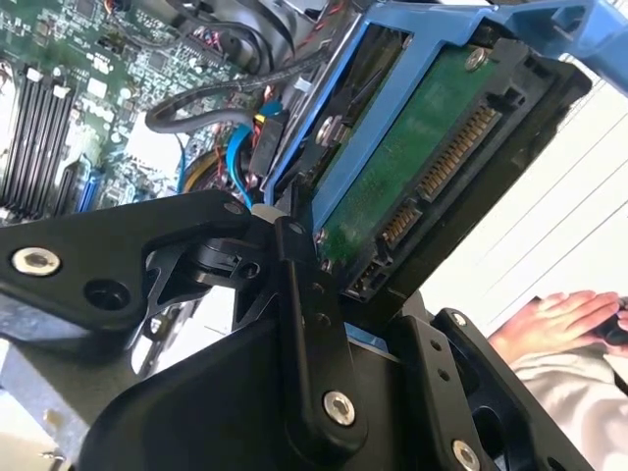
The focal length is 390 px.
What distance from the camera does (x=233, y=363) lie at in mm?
72

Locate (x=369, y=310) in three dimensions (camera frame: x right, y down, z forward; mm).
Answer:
(16, 22, 113)

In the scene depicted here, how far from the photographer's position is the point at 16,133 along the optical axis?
0.34 meters

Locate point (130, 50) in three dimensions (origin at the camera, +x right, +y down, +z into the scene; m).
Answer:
(-0.145, -0.145, 0.305)

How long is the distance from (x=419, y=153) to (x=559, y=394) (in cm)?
88.1

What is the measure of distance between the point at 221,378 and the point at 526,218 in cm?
40.8

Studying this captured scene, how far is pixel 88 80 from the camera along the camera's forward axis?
12.44 inches

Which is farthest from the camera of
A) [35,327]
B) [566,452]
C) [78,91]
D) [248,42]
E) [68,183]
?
[68,183]

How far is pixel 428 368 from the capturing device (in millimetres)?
88

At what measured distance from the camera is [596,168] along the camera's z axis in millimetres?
369

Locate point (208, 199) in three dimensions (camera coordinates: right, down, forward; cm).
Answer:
(-2.9, -0.9, 10.6)

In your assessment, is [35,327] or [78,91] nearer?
[35,327]

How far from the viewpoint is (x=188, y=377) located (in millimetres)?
65

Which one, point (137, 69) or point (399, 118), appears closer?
point (399, 118)

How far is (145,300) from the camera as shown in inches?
2.76

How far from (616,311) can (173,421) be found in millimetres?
717

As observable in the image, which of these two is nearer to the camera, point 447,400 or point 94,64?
point 447,400

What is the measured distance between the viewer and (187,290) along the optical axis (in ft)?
0.33

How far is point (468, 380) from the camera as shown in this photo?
106mm

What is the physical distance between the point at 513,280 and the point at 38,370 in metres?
0.47

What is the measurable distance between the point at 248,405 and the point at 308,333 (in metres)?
0.02

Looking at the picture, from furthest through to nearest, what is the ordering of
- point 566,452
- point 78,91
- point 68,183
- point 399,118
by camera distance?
1. point 68,183
2. point 78,91
3. point 399,118
4. point 566,452

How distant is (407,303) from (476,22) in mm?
79
